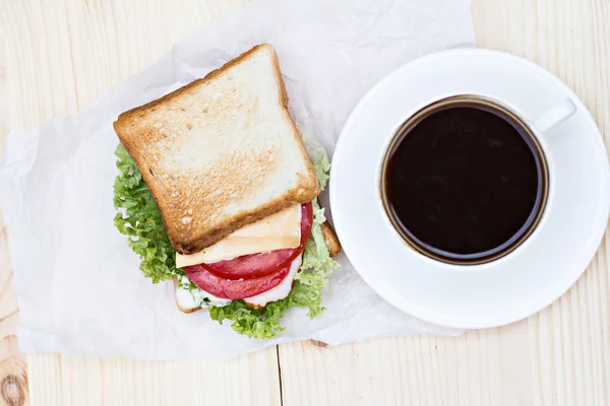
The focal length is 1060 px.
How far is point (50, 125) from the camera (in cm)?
62.5
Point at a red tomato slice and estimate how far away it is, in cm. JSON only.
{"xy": [263, 259], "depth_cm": 59.2}
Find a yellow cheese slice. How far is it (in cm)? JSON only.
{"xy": [252, 239], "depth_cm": 58.9}
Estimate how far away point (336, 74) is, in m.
0.606
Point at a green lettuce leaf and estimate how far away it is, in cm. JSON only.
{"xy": [163, 252], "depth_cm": 60.2}
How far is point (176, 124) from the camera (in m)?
0.599
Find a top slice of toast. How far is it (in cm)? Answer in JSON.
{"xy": [220, 151], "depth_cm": 59.5}
